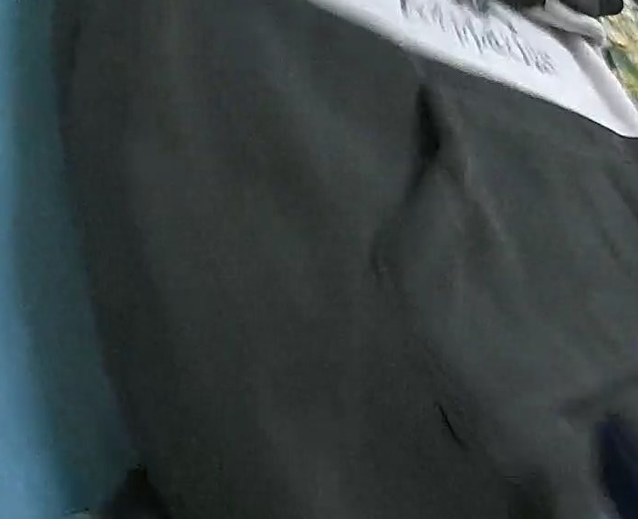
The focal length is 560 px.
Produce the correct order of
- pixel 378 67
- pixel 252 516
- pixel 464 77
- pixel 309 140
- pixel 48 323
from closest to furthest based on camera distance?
1. pixel 252 516
2. pixel 48 323
3. pixel 309 140
4. pixel 378 67
5. pixel 464 77

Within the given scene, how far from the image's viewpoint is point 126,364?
3.70 inches

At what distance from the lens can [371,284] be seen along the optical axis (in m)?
0.130

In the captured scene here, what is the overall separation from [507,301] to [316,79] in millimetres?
88

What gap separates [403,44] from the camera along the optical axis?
20.0 cm

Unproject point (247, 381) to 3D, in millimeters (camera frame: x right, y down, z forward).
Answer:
(-13, 22, 99)

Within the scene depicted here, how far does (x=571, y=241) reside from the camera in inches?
8.49

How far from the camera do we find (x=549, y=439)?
14.7 cm

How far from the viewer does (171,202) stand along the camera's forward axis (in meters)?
0.104

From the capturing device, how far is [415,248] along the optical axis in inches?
5.74

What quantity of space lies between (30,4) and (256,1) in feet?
0.216

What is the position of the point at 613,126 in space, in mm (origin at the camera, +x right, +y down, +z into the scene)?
(192, -89, 325)

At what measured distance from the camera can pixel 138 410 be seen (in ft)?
0.304

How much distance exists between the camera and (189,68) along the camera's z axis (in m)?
0.118

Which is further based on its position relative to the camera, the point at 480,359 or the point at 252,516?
the point at 480,359

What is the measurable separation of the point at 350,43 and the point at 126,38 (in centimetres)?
7.9

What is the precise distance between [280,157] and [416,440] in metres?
0.071

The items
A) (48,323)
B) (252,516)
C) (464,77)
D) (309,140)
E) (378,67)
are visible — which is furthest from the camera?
(464,77)

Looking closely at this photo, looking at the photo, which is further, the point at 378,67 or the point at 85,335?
the point at 378,67

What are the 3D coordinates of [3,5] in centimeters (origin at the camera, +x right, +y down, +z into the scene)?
(-9.0, -6.8, 12.6)

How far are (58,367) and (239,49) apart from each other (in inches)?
3.35
